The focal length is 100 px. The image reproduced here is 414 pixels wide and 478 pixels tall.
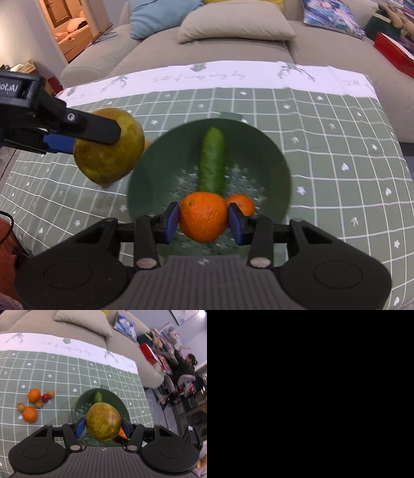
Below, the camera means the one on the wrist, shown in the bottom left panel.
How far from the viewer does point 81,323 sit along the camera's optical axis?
507 millimetres

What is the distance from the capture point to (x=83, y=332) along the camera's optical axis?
1.771ft

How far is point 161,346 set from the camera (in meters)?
1.04

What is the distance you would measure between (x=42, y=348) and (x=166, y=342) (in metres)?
1.60

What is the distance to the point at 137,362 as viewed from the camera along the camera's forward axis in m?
0.80

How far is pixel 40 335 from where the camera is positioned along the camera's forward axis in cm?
35.0

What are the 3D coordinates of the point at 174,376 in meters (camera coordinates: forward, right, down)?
(1.313, 1.209, -0.310)

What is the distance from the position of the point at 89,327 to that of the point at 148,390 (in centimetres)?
140.5

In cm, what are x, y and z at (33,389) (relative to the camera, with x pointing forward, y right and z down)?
(22.3, -19.9, -1.3)

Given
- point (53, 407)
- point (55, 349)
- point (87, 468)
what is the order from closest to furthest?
point (87, 468)
point (53, 407)
point (55, 349)

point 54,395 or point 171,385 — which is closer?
point 54,395

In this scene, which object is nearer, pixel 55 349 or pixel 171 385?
pixel 55 349

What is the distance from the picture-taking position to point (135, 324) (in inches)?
41.18

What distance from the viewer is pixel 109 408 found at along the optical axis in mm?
138

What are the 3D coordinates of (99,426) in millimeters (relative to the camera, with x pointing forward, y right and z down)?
(124, -6, 43)

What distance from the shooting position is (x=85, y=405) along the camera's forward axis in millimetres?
332

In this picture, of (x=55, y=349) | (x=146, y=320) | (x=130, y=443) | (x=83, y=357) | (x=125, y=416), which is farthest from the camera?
(x=146, y=320)

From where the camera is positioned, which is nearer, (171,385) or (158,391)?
(171,385)

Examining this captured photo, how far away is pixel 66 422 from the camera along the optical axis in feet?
0.90

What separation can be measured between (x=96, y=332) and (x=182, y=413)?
8.266 feet

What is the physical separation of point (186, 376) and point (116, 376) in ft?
4.50

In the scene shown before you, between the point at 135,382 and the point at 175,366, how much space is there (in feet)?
3.99

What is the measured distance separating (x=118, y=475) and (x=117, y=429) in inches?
3.73
